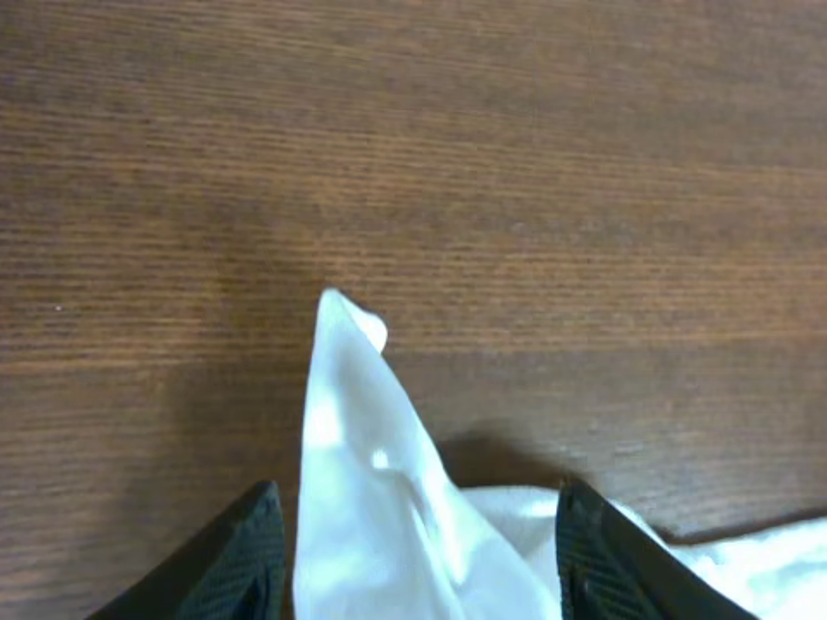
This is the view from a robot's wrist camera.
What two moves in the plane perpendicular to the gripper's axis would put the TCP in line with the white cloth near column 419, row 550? left: 0.1 centimeters and down: 4.9 centimeters
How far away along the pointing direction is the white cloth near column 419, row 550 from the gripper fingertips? 3.4 centimeters
